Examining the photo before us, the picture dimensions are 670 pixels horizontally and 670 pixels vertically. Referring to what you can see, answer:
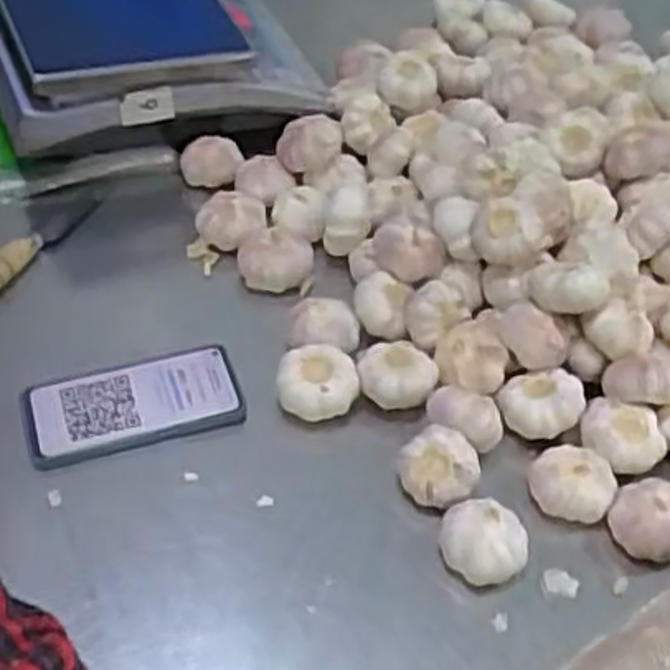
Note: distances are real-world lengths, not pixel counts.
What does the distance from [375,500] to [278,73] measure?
42.8cm

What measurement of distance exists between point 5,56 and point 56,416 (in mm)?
329

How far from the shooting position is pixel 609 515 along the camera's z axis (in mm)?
690

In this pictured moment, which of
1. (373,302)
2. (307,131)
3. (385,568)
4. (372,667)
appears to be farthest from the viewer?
(307,131)

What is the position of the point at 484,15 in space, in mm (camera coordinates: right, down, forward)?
(158, -337, 1057)

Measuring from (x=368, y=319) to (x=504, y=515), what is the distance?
0.212 metres

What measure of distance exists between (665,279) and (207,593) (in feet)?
1.506

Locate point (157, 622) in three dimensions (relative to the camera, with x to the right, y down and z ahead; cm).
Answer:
(-11.5, 18.7, 62.8)

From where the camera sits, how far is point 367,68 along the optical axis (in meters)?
0.946

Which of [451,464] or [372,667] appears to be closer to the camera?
[372,667]

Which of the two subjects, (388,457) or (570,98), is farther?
(570,98)

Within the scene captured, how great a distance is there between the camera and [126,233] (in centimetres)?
91.6

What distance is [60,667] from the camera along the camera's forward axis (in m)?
0.365

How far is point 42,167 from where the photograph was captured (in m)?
0.886

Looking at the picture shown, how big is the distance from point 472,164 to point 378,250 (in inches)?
4.07

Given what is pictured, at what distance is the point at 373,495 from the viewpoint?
709mm

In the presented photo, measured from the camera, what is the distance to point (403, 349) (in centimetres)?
75.6

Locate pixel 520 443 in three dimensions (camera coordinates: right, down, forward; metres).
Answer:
(0.141, 0.082, 0.744)

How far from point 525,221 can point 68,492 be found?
15.65 inches

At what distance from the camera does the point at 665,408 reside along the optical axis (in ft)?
2.423

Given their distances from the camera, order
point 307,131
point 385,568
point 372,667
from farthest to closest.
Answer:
point 307,131 → point 385,568 → point 372,667

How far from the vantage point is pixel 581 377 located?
76.2cm
